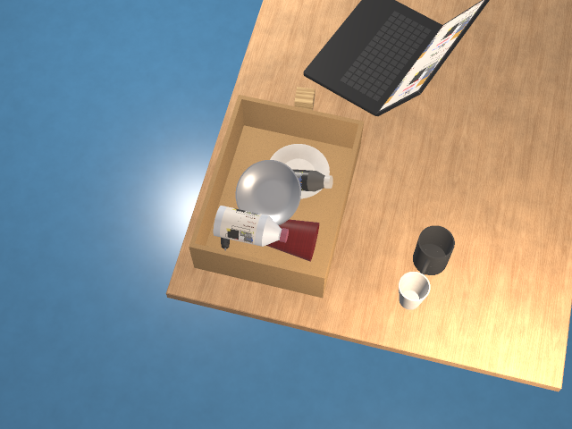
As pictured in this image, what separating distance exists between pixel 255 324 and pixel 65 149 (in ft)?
3.169

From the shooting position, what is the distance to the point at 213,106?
3279 millimetres

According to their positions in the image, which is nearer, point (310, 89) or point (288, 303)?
point (288, 303)

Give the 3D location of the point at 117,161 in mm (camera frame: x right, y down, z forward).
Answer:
(-608, -192, 3180)

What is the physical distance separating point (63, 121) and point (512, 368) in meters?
2.002

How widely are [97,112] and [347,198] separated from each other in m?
1.513

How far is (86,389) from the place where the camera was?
2820mm

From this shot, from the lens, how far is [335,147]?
2.132m

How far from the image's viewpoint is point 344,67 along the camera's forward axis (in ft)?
7.293

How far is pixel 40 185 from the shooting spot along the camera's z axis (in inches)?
123.55

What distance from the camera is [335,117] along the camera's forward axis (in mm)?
2033

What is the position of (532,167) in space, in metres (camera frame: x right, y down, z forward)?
(0.590, -0.112, 2.111)

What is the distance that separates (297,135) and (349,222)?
258 mm

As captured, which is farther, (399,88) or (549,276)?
(399,88)

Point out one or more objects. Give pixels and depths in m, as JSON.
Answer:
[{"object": "bowl", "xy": [269, 190], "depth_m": 1.983}, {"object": "cube", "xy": [305, 97], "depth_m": 2.145}]

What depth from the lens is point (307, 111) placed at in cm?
204.0

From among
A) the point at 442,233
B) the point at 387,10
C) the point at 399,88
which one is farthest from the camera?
the point at 387,10

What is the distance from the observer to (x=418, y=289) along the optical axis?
195.0 cm
